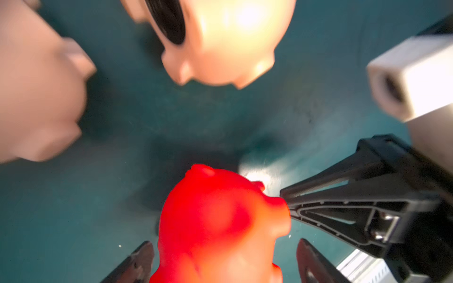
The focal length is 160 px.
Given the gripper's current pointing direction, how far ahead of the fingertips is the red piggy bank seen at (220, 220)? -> 0.9 cm.
